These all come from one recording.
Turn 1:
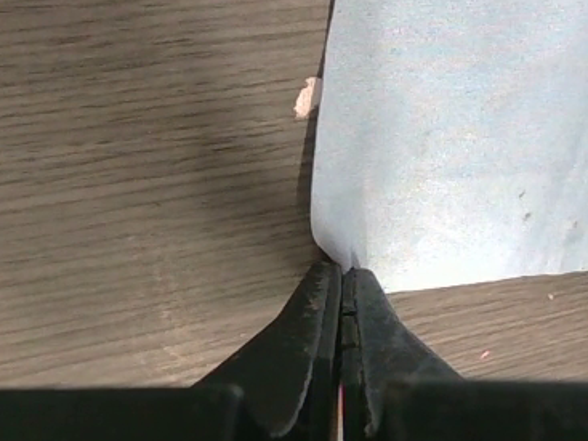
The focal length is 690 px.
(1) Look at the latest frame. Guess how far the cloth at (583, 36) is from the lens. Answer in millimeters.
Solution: It's about 130 mm away.
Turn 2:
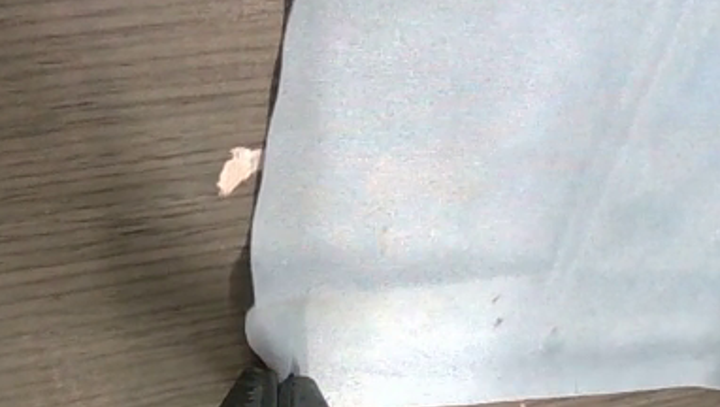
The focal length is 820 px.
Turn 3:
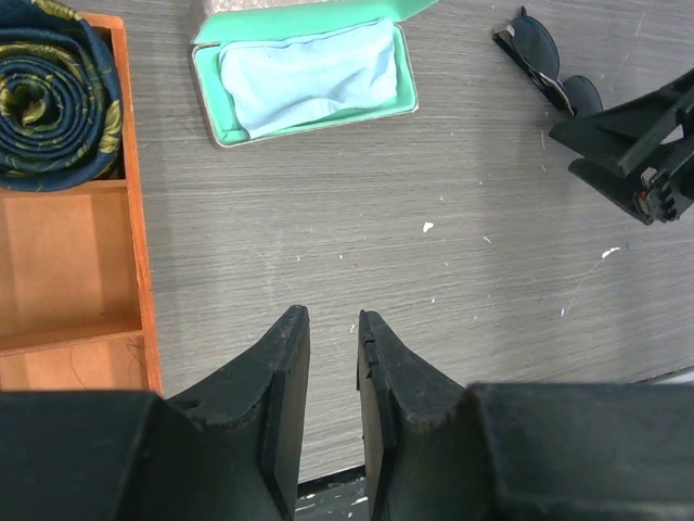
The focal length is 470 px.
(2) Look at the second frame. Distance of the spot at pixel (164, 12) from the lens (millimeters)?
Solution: Around 108 mm.
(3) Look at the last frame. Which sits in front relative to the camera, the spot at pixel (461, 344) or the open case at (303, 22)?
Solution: The open case at (303, 22).
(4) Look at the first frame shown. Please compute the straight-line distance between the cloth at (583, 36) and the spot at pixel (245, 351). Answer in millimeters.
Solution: It comes to 89 mm.
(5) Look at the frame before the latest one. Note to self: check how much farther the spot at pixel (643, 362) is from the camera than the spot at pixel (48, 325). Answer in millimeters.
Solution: It's 63 mm deeper.
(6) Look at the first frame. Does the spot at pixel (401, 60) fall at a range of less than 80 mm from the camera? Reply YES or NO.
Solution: NO
